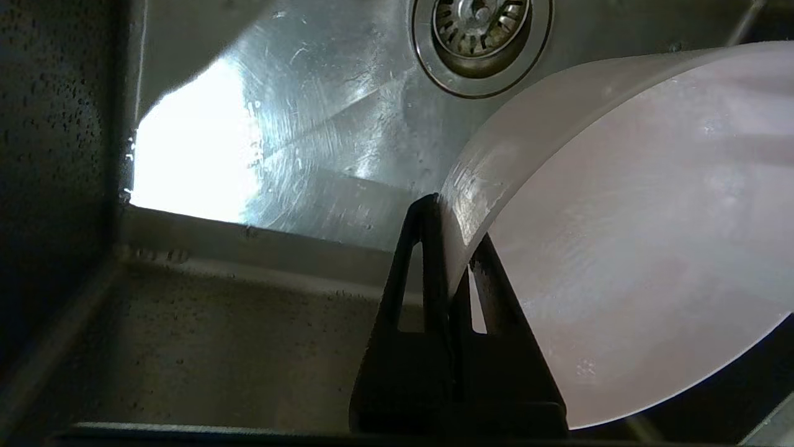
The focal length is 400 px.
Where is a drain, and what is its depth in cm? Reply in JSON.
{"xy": [478, 36], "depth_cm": 30.6}
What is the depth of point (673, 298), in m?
0.163
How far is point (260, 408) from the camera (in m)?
0.285
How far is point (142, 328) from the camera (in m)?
0.301
